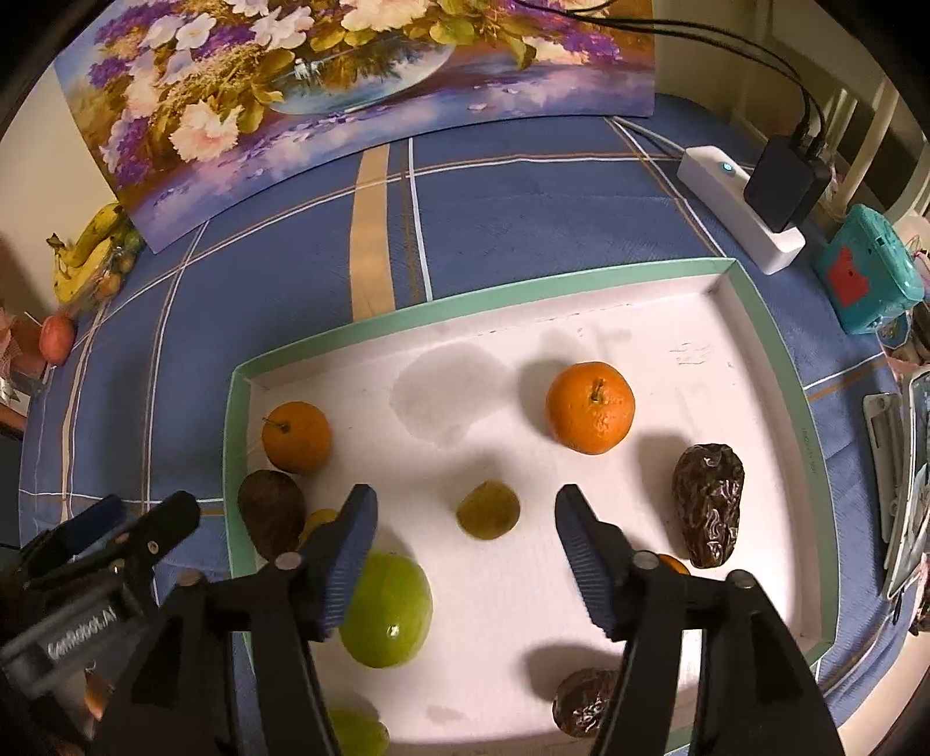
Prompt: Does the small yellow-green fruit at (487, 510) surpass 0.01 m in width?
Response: yes

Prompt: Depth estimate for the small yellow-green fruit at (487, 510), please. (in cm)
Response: ~14 cm

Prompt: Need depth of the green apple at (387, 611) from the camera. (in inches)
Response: ~4 in

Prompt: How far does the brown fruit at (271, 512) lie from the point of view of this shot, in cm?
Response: ~14 cm

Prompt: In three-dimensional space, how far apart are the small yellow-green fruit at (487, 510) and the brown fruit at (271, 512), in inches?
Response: ~4 in

